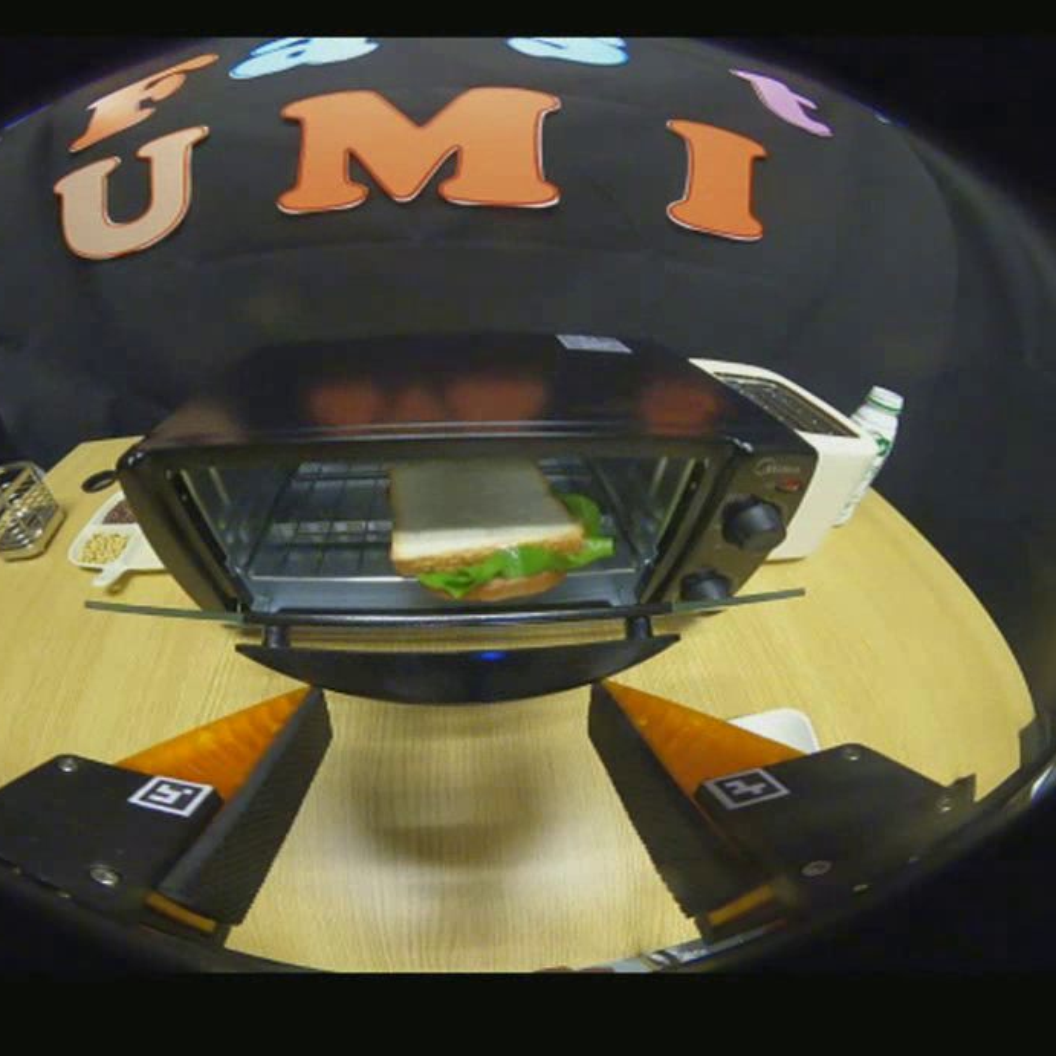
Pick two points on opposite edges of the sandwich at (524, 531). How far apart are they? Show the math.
True size ≈ 12.2 cm
Edges: (393, 531), (601, 531)
Apparent size = 601 − 393 = 208 px
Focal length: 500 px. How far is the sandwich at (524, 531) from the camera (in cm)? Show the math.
Depth = focal length × true size ÷ apparent size = 500 × 12.2 ÷ 208 = 29.3 cm
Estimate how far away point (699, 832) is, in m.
0.068
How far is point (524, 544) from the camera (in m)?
0.268
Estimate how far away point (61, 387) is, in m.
0.621
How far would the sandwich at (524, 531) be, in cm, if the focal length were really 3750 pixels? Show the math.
Depth = focal length × true size ÷ apparent size = 3750 × 12.2 ÷ 208 = 220.0 cm
